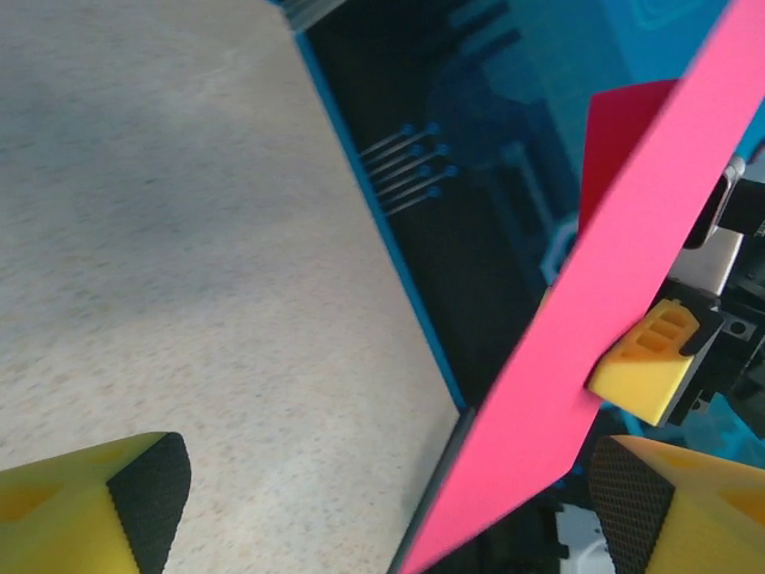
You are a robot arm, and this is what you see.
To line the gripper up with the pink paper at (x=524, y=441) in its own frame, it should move 49 millimeters right and 52 millimeters down.
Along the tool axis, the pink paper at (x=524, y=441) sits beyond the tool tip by 56 millimeters.
